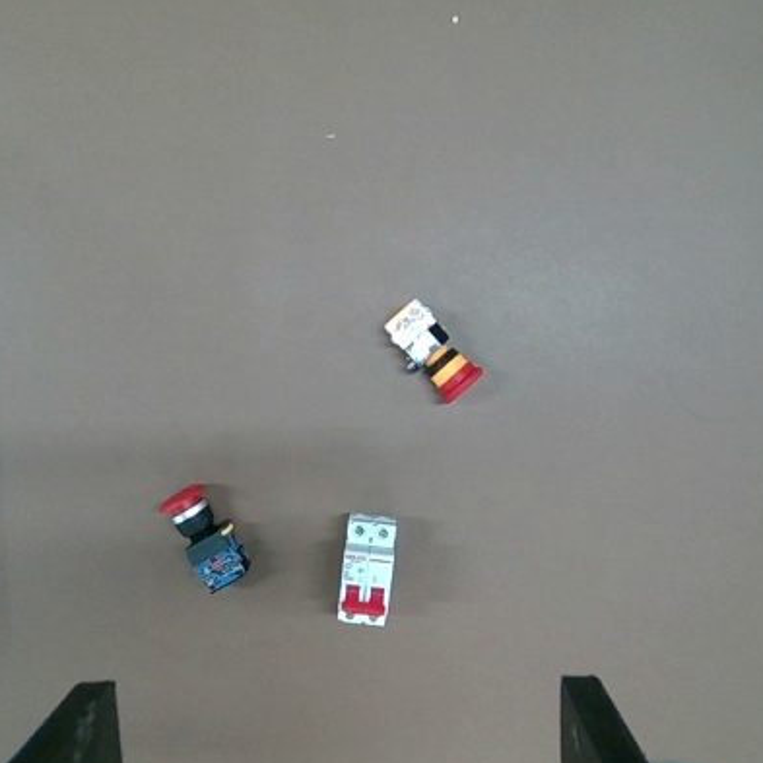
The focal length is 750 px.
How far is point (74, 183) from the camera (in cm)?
56.7
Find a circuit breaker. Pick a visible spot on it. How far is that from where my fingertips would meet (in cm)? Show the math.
Where the fingertips would meet: at (339, 692), depth ≈ 16.4 cm
Circuit breaker: at (367, 569), depth ≈ 52.9 cm
Ahead = object depth - fingertip depth = 52.9 - 16.4 = 36.5 cm
Right of the fingertips ≈ -0.4 cm
Down from the fingertips ≈ 4.7 cm
Total distance = √(ahead² + right² + down²) = √(36.5² + (-0.4)² + 4.7²) = 36.8 cm
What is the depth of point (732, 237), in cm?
57.2
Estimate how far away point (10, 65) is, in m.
0.560
